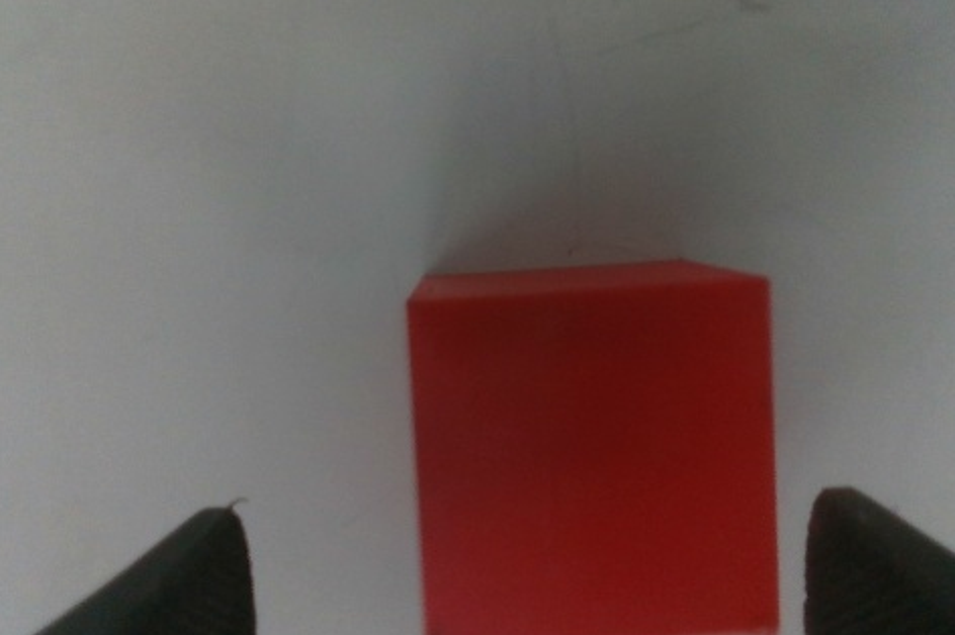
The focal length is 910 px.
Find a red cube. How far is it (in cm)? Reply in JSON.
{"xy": [593, 451], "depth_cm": 12.2}
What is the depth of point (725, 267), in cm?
16.5
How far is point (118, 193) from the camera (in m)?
0.162
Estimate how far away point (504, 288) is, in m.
0.133
